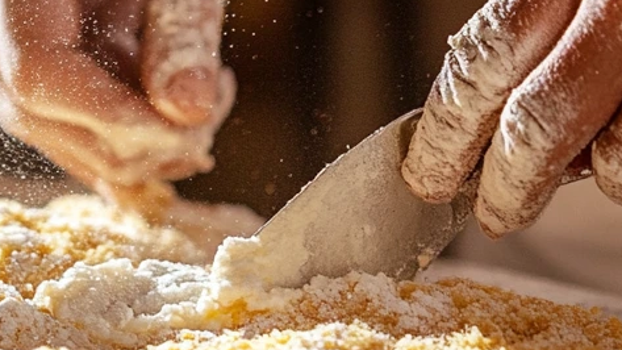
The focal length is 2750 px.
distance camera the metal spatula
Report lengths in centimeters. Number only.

79.5

